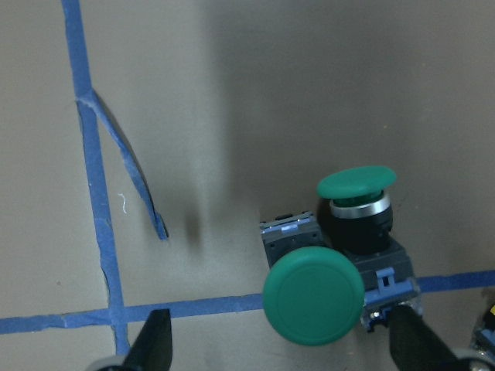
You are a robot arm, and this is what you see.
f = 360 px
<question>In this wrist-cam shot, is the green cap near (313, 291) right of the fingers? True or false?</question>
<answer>True.</answer>
